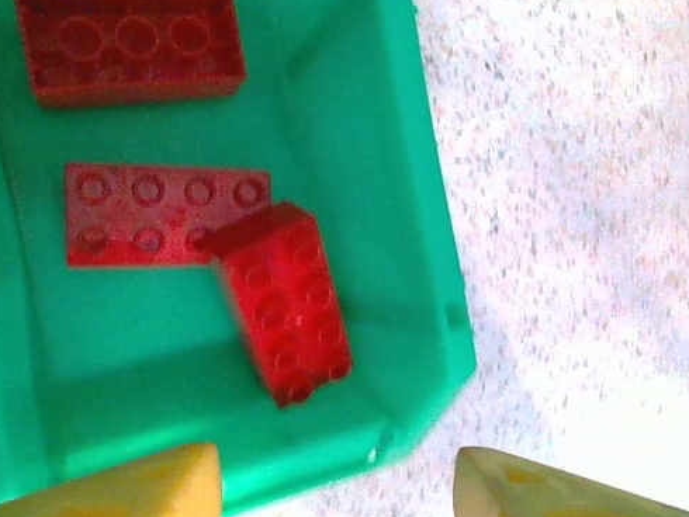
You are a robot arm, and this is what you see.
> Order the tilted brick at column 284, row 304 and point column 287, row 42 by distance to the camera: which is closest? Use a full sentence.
Comparing the tilted brick at column 284, row 304 with point column 287, row 42, the nearer to the camera is the tilted brick at column 284, row 304.
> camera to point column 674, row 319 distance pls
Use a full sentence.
The distance from the camera to point column 674, row 319 is 28.9 cm.
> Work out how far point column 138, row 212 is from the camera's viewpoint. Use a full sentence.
From where the picture was taken, point column 138, row 212 is about 16.7 cm away.
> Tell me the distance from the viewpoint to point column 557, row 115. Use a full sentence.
Looking through the camera, point column 557, row 115 is about 26.3 cm away.
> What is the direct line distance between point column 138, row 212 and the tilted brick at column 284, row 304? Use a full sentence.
Point column 138, row 212 and the tilted brick at column 284, row 304 sit about 5.3 cm from each other.
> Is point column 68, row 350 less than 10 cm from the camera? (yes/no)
no
